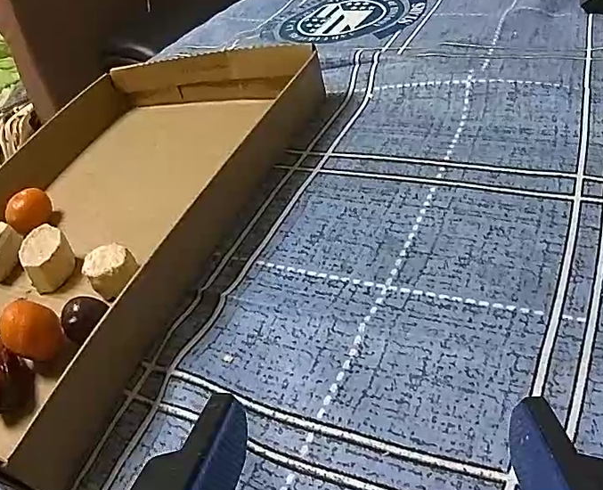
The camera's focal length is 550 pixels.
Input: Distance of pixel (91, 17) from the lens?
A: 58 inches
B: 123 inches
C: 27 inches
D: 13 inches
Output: A: 58 inches
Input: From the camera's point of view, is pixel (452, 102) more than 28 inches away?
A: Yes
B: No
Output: B: No
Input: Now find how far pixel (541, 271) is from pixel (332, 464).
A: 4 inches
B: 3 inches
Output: A: 4 inches
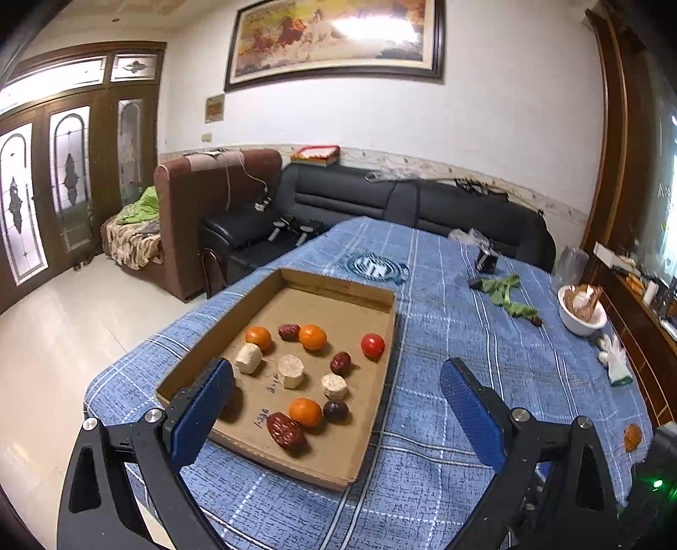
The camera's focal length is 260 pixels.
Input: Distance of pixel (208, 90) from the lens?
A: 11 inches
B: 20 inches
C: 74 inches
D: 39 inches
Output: C: 74 inches
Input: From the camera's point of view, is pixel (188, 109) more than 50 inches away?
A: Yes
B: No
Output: A: Yes
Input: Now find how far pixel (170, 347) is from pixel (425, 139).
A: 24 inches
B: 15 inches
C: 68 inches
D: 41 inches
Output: C: 68 inches
